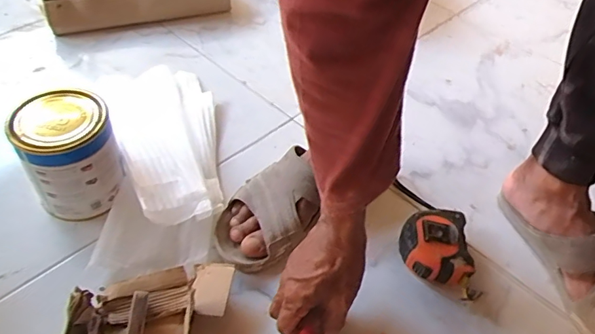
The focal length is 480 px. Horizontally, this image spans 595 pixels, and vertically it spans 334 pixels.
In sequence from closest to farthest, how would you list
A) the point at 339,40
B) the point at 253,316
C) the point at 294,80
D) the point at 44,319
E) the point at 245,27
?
the point at 339,40
the point at 294,80
the point at 253,316
the point at 44,319
the point at 245,27

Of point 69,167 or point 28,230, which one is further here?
point 28,230

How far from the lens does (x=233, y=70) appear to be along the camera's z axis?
83.8cm

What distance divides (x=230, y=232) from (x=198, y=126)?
202 mm

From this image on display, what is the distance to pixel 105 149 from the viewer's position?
1.849 ft

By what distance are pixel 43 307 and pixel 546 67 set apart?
0.914 m

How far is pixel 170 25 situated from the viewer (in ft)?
2.969

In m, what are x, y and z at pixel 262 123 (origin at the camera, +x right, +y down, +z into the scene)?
(-0.056, -0.069, 0.757)

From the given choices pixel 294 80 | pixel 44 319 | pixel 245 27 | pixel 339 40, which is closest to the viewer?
pixel 339 40

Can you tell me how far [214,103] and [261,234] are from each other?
0.927ft

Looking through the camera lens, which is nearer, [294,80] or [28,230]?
[294,80]

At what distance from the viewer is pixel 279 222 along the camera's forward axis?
0.579 meters

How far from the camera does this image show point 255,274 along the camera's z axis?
1.859 feet

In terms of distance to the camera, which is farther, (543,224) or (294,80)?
(543,224)

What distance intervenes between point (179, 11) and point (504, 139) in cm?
63.5

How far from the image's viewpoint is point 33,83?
81.8 centimetres

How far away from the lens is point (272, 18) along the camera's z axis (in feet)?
3.062

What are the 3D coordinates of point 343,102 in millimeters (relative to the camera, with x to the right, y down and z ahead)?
(33, -47, 348)

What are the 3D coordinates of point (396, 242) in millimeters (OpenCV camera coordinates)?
(125, 96, 607)

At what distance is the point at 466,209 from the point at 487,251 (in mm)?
68

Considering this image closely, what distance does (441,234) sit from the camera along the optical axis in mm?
577

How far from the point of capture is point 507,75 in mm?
900

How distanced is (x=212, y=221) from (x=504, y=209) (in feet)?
1.307
